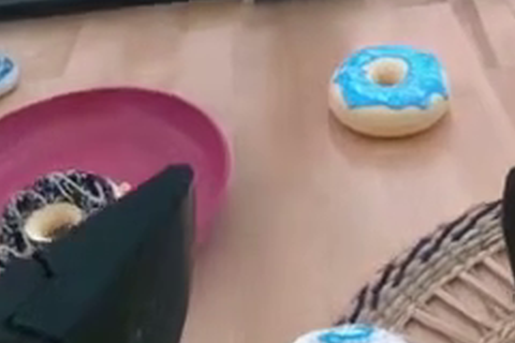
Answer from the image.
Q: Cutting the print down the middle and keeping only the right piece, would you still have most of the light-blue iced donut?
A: Yes
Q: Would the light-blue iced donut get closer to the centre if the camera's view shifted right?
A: Yes
